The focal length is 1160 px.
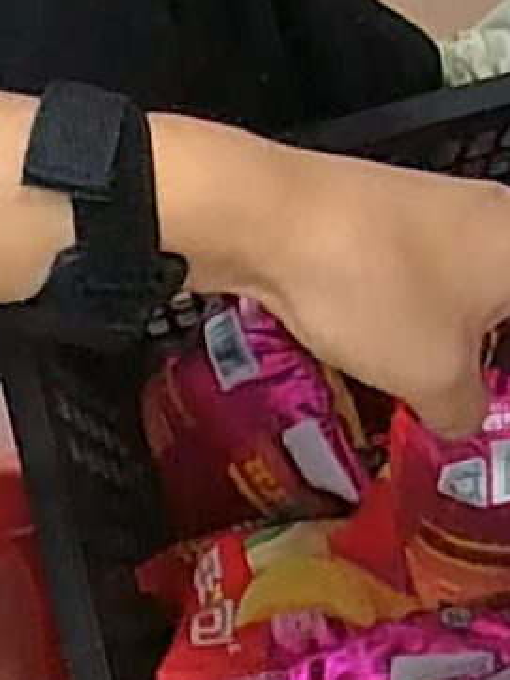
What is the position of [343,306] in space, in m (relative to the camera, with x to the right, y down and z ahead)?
(0.023, -0.009, 0.306)

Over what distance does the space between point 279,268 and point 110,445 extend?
42.2cm

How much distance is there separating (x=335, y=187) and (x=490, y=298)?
54 millimetres

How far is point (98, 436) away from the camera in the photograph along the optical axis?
693 mm

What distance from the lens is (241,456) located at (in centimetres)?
63.7

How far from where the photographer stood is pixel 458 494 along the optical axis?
37.9 centimetres

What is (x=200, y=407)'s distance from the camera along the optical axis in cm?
65.4

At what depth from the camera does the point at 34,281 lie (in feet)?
0.986

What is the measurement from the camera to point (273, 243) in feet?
0.972

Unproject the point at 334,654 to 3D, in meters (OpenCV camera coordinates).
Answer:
(0.037, 0.141, 0.549)

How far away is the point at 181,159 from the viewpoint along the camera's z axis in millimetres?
290

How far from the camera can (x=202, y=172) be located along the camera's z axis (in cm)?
29.1

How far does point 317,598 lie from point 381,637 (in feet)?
0.111

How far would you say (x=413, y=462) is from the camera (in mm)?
383

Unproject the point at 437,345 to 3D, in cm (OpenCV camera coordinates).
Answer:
(4.9, 0.1, 31.4)

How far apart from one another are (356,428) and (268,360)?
0.059 meters
